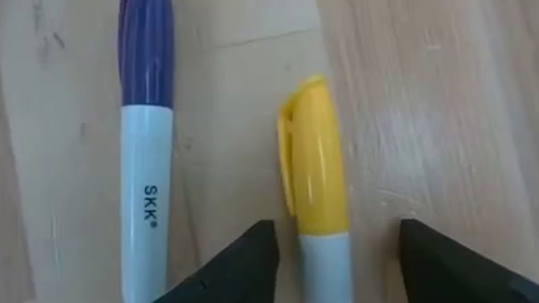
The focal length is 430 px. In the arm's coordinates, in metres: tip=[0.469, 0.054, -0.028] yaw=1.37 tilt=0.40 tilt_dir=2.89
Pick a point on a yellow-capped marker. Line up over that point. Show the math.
Yellow-capped marker: at (315, 207)
Going straight down, the gripper lands at: (337, 234)
Offset right in the picture ≈ -0.007 m
Offset up in the picture ≈ 0.009 m
Picture right, in the arm's axes = (cos(yaw), sin(yaw)) = (cos(1.37), sin(1.37)) = (0.199, 0.980)
Picture up, in the arm's axes = (-sin(yaw), cos(yaw)) = (-0.980, 0.199)
Move = offset right × picture right + offset up × picture up = -0.007 × (0.199, 0.980) + 0.009 × (-0.980, 0.199) = (-0.010, -0.005) m
New position = tip + move = (0.469, 0.054) + (-0.010, -0.005) = (0.459, 0.049) m
Length of the move = √((-0.010)² + (-0.005)²) = 0.011 m
Lined up before moving (within 0.02 m)? 0.011 < 0.02, so yes
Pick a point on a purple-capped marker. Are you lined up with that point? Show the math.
Purple-capped marker: at (145, 120)
Going straight down, the gripper lands at: (337, 234)
Offset right in the picture ≈ -0.041 m
Offset up in the picture ≈ 0.026 m
Picture right, in the arm's axes = (cos(yaw), sin(yaw)) = (cos(1.37), sin(1.37)) = (0.199, 0.980)
Picture up, in the arm's axes = (-sin(yaw), cos(yaw)) = (-0.980, 0.199)
Move = offset right × picture right + offset up × picture up = -0.041 × (0.199, 0.980) + 0.026 × (-0.980, 0.199) = (-0.034, -0.035) m
New position = tip + move = (0.469, 0.054) + (-0.034, -0.035) = (0.435, 0.019) m
Length of the move = √((-0.034)² + (-0.035)²) = 0.049 m
Lined up (within 0.02 m)? 0.049 ≥ 0.02, so no
